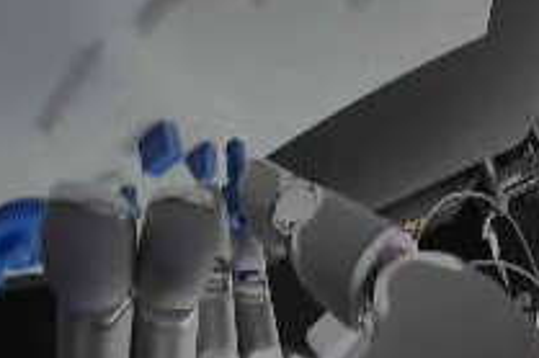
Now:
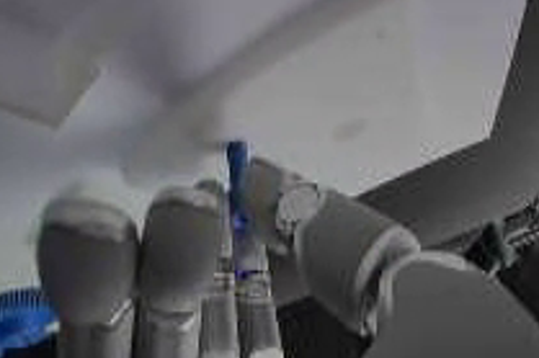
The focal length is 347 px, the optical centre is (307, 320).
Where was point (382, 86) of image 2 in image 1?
out of view
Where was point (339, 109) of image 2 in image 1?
out of view
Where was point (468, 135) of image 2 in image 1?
[466, 31]
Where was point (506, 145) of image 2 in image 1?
[501, 50]
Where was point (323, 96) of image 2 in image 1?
out of view
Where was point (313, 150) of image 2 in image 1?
[324, 22]
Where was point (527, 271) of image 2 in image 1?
[522, 219]
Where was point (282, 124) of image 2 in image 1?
out of view
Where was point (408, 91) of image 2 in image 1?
out of view
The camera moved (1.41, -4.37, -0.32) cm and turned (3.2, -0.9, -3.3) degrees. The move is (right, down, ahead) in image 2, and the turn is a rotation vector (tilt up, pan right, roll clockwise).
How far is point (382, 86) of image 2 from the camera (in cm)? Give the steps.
Match in image 1: out of view, so can't triangulate
Depth by eye ≈ 12.5 cm
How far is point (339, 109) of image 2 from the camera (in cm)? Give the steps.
Match in image 1: out of view, so can't triangulate
Depth by eye ≈ 13.1 cm
